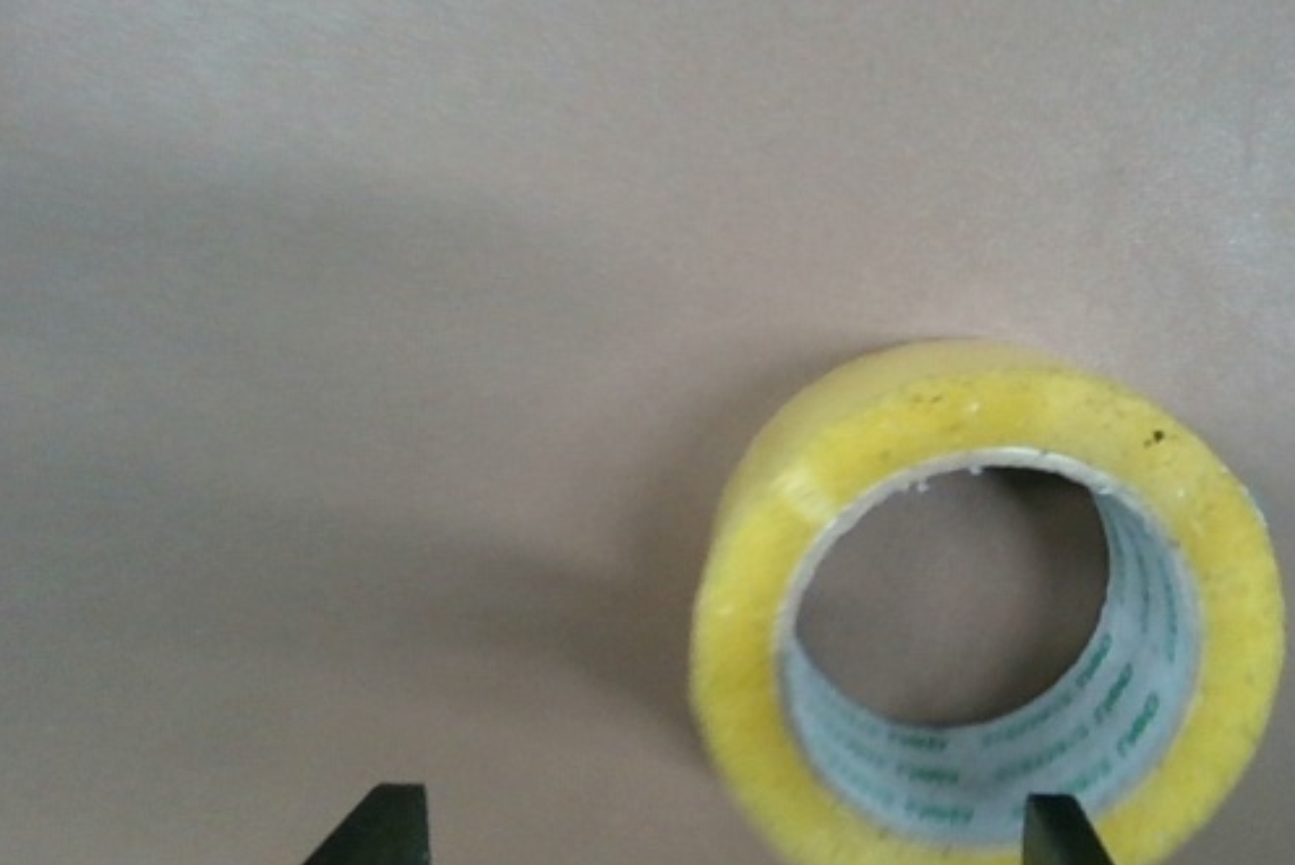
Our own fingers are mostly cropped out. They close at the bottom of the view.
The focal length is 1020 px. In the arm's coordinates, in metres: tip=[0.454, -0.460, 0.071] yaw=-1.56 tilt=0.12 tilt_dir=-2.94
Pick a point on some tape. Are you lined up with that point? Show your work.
Tape: at (988, 623)
Going straight down, the gripper lands at: (733, 768)
Error right in the picture: about 0.057 m
Error up in the picture: about 0.010 m
Picture right, in the arm's axes = (cos(yaw), sin(yaw)) = (cos(-1.56), sin(-1.56)) = (0.011, -1.000)
Picture up, in the arm's axes = (-sin(yaw), cos(yaw)) = (1.000, 0.011)
Move = error right * picture right + error up * picture up = 0.057 * (0.011, -1.000) + 0.010 * (1.000, 0.011) = (0.011, -0.057) m
Goal = tip + move = (0.454, -0.460) + (0.011, -0.057) = (0.465, -0.517) m
Length of the move = sqrt(0.011^2 + (-0.057)^2) = 0.058 m
Lined up (within 0.02 m)? 0.058 >= 0.02, so no
